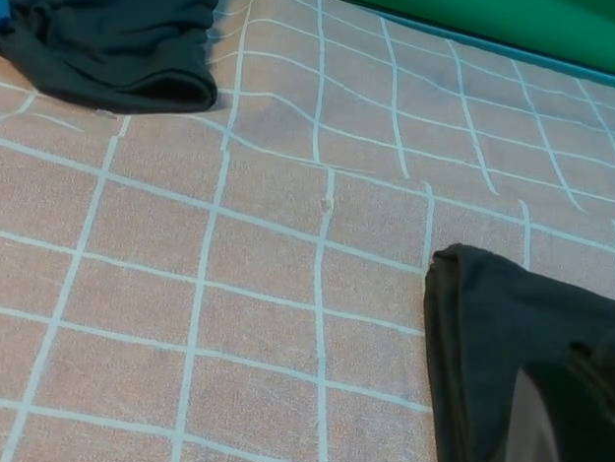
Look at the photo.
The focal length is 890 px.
- Order the spot at pixel (285,460) and the spot at pixel (558,236) by distance to the camera: which is closest?
- The spot at pixel (285,460).
- Order the spot at pixel (446,454) and the spot at pixel (245,130) by distance to the camera: which is closest?
- The spot at pixel (446,454).
- Find the distance between the spot at pixel (497,353) and the camera.
- 13.6 inches.
